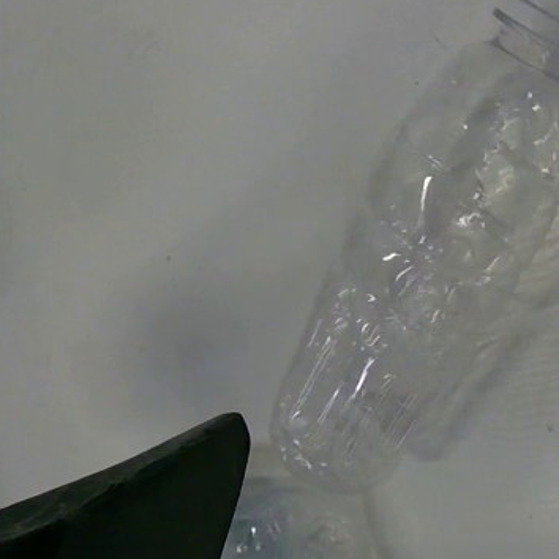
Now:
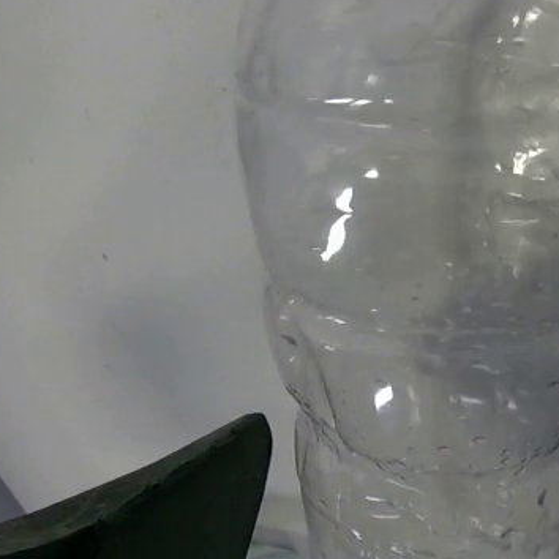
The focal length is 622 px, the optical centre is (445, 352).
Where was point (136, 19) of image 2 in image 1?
[246, 101]
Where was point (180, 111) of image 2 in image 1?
[262, 155]
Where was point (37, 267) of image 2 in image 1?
[99, 268]
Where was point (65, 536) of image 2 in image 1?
on the gripper
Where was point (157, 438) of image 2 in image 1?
[169, 409]
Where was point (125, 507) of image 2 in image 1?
on the gripper
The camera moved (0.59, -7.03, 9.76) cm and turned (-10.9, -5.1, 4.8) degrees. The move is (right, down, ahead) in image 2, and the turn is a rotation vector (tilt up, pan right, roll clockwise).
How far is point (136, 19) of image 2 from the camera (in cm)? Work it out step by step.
In image 1: (246, 101)
Lens distortion: small
Corrected for the turn = (246, 101) rotated by (10.9, 5.1, -4.8) degrees = (262, -23)
Disparity in x = 262 - 136 = 126 px
Pixels from centre = 262 - 445 = -183 px
Depth = (focal length * move right - pixels from centre * move ahead) / disparity = (622 * 0.59 - (-183) * 9.76) / 126 = (366.98 - (-1786.08)) / 126 = 2153.06 / 126 = 17.1 cm
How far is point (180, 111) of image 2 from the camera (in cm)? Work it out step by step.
In image 1: (262, 155)
Lens distortion: small
Corrected for the turn = (262, 155) rotated by (10.9, 5.1, -4.8) degrees = (287, 37)
Disparity in x = 287 - 180 = 107 px
Pixels from centre = 287 - 445 = -158 px
Depth = (focal length * move right - pixels from centre * move ahead) / disparity = (622 * 0.59 - (-158) * 9.76) / 107 = (366.98 - (-1542.08)) / 107 = 1909.06 / 107 = 17.8 cm
